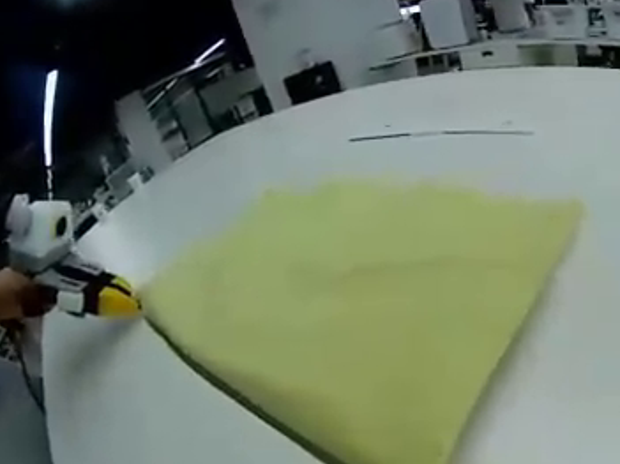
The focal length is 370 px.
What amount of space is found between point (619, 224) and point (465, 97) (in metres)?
0.471

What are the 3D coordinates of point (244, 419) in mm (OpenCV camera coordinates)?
(-41, 99, 185)

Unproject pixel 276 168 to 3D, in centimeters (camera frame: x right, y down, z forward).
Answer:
(-5.9, -10.6, 61.5)

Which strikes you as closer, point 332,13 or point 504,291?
point 504,291

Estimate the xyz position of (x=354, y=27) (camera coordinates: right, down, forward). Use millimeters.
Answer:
(236, -1768, 2839)

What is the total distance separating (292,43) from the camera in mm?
3006

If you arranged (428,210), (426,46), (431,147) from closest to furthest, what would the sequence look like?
(428,210)
(431,147)
(426,46)

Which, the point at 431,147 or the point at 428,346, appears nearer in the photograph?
the point at 428,346

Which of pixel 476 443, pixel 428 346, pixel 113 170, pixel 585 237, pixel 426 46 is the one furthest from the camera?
pixel 113 170

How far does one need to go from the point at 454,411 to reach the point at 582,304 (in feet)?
0.297

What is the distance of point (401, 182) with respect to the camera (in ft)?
1.142

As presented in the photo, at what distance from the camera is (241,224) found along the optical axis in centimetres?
43.9

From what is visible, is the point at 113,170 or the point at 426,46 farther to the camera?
the point at 113,170

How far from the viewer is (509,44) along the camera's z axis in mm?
1864

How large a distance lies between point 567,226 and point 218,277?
0.291 metres

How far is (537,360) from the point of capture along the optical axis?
13.3 cm

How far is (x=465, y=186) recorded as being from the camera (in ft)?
0.970

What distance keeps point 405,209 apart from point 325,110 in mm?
754

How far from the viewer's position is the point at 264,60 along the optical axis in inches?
130.11

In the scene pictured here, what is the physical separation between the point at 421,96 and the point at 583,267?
0.619m

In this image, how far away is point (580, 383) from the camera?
0.371ft

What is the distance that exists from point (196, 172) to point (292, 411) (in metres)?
0.954

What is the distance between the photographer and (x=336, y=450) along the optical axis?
13.9cm
